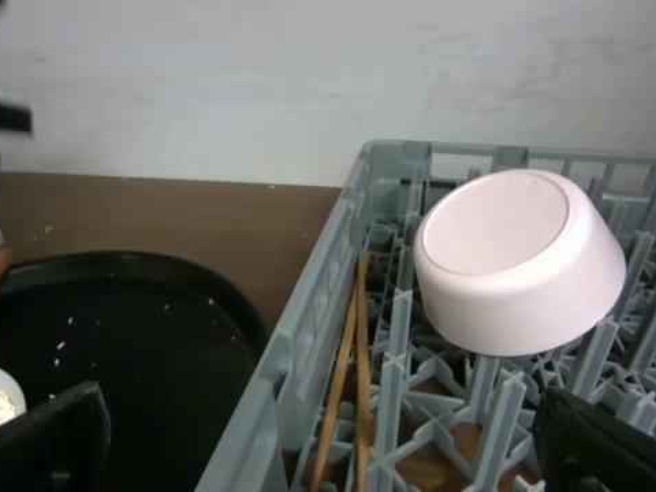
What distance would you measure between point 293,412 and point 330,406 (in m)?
0.051

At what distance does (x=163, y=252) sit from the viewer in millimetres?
487

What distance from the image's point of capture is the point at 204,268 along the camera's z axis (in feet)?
1.339

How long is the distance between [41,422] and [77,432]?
0.038 ft

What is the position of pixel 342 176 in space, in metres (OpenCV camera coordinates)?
(0.020, -0.098, 0.635)

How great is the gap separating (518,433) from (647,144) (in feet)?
1.546

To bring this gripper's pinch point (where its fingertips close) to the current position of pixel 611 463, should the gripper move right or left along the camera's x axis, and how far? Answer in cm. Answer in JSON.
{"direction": "right", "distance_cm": 4.9}

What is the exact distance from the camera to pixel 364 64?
0.560m

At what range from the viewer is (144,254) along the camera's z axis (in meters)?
0.432

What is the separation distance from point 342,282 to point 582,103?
421mm

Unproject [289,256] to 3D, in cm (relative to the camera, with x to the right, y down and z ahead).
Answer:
(-4.2, 1.1, 47.9)

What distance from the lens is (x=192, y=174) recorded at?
66.7cm

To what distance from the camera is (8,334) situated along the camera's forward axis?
36.0 centimetres

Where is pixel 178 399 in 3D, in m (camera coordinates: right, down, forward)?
(-0.104, 0.107, 0.304)

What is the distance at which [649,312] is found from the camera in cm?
29.1

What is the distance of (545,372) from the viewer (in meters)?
0.306

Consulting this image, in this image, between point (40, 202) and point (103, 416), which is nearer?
point (103, 416)

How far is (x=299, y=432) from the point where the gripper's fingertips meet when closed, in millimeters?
167

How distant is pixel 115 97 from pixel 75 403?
0.652 metres

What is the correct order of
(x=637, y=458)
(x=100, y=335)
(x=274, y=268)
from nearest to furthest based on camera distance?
(x=637, y=458)
(x=100, y=335)
(x=274, y=268)

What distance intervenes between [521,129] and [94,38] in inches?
22.88

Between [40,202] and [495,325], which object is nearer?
[495,325]

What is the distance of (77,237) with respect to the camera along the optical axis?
0.516 metres

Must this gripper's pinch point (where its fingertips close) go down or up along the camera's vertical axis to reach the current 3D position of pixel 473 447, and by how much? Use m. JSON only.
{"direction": "down", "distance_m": 0.086}

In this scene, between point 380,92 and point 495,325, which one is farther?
point 380,92

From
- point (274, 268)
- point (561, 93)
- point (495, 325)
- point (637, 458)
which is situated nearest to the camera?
point (637, 458)

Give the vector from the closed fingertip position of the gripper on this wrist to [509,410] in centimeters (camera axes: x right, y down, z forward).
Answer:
(8.6, 4.1, 11.1)
